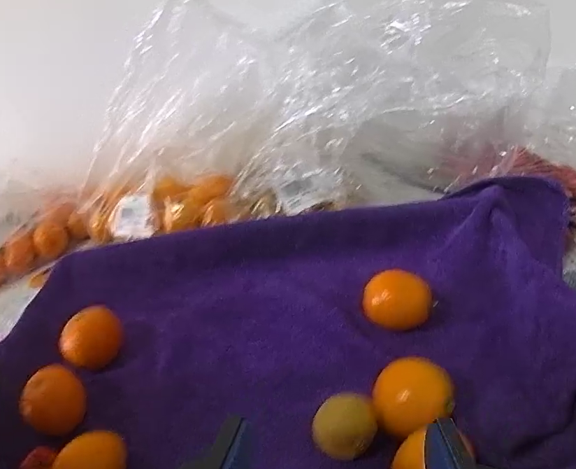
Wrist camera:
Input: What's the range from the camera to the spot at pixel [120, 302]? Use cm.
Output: 29.5 centimetres
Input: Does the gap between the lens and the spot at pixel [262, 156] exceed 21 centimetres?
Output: yes
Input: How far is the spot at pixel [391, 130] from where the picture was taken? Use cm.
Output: 29.7 centimetres
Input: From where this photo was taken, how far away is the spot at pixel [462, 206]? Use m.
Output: 0.273 metres
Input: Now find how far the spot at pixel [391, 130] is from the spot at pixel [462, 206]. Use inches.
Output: 2.9 inches
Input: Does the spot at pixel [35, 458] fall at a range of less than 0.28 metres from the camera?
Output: yes
